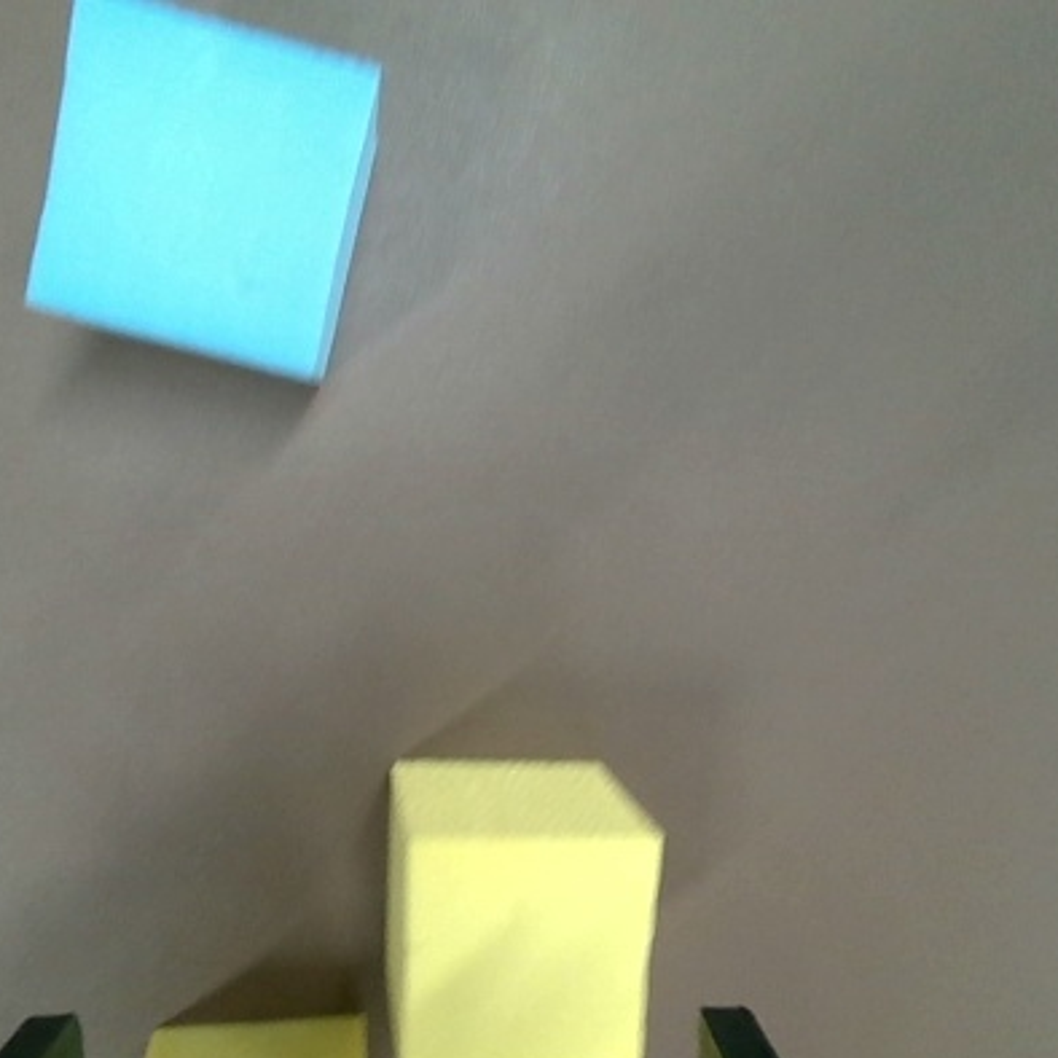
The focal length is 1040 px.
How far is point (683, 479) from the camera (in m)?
0.287
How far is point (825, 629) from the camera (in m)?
0.301
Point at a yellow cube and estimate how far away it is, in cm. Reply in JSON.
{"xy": [522, 860], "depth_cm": 24.2}
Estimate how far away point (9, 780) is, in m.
0.286
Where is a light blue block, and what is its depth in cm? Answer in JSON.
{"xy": [218, 140], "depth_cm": 20.5}
